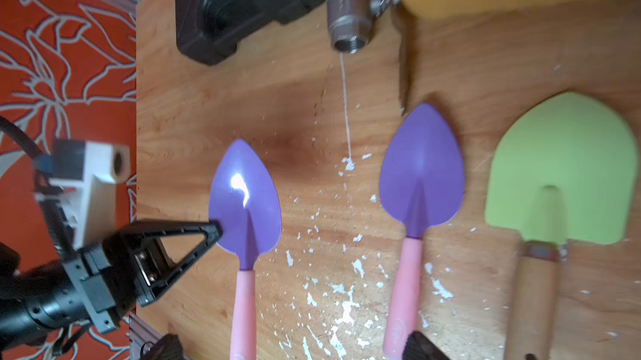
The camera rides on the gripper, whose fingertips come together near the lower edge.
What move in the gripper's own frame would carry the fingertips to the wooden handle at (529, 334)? 16 cm to the right, then 7 cm down, then 6 cm forward
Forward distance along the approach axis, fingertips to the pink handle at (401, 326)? 9 cm
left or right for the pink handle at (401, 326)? right
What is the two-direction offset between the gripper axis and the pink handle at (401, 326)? 9 cm to the right, then 10 cm down
